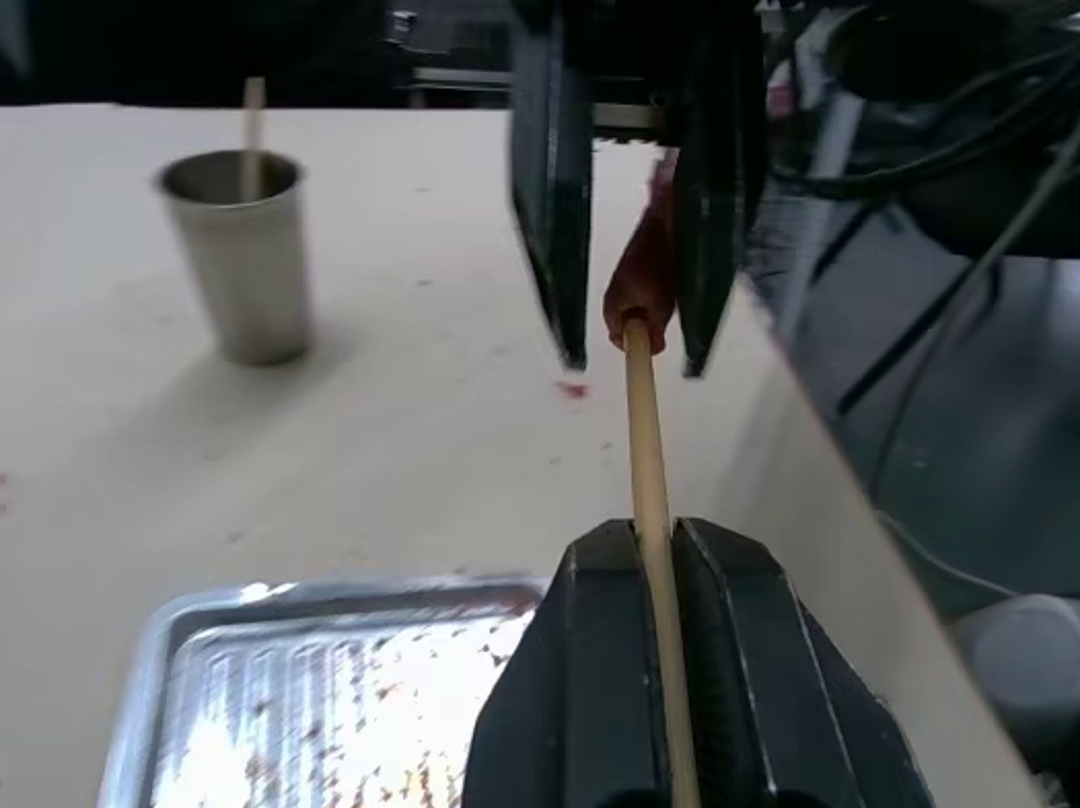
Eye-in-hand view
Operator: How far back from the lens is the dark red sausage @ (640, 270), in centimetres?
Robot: Somewhere near 13.7 centimetres.
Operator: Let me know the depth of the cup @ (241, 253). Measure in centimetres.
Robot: Around 36.4 centimetres.
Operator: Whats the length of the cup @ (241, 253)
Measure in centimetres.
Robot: Estimated 10.3 centimetres.
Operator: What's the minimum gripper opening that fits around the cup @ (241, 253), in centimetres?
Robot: Around 5.0 centimetres across.
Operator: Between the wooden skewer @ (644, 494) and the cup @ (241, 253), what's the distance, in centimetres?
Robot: Straight line: 32.7 centimetres.
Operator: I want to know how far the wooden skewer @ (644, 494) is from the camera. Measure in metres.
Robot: About 0.101 metres.
